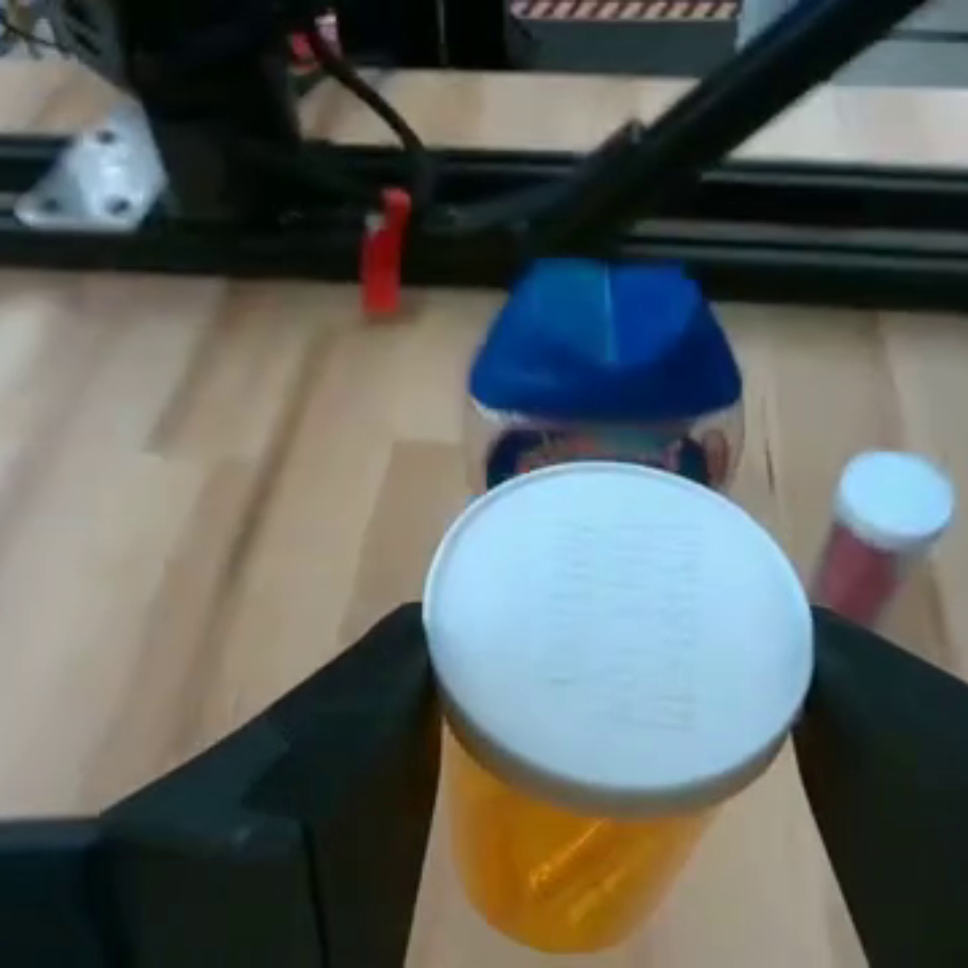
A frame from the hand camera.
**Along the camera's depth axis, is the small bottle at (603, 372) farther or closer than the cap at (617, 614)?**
Farther

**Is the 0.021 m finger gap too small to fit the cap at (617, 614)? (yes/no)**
Yes

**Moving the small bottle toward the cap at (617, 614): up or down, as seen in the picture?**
Down

